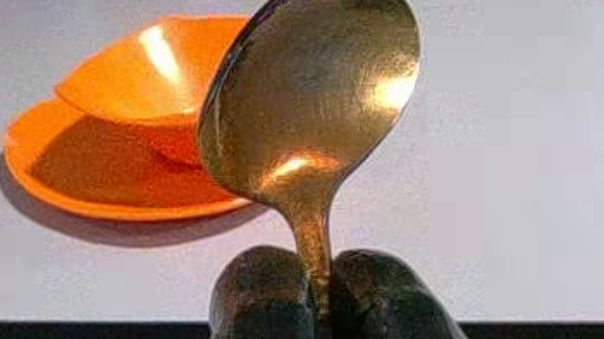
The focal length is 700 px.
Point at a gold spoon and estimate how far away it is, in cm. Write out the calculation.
Pixel: (308, 88)
Edge pixels: (215, 71), (376, 145)
Apparent size = sqrt((376 - 215)**2 + (145 - 71)**2) = 177 px
True size ~ 3.1 cm
Distance from the camera = focal length * true size / apparent size = 700 * 3.1 / 177 = 12.3 cm
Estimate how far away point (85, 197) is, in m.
0.400
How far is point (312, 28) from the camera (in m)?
0.121
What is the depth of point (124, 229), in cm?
37.4
